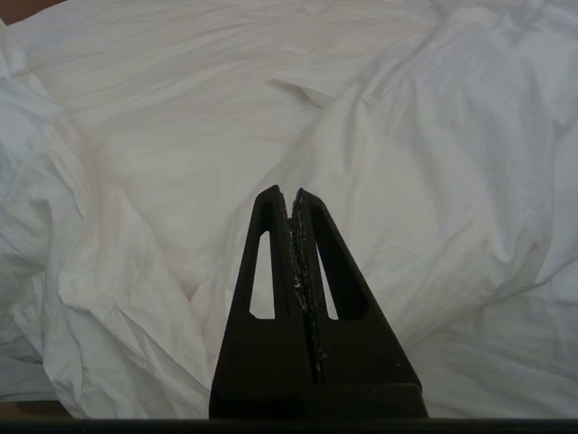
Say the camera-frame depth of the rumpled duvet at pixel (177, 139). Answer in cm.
45.8 cm

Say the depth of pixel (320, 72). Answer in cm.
61.7 cm

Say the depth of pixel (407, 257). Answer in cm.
34.0 cm

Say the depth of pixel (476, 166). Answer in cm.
37.3 cm

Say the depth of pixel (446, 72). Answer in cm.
40.9 cm

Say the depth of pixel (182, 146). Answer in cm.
45.0 cm

